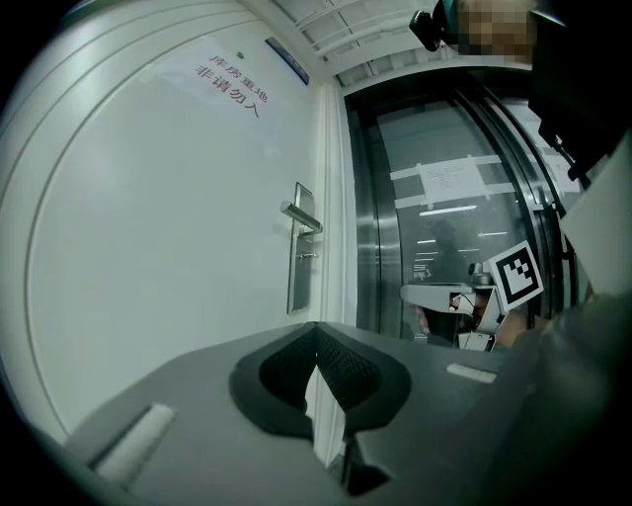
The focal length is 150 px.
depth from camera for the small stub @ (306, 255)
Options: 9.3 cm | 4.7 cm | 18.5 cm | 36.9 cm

36.9 cm

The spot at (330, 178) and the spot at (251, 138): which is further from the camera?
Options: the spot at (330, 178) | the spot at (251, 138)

the spot at (330, 178)

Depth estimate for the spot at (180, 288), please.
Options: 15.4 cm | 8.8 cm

15.4 cm

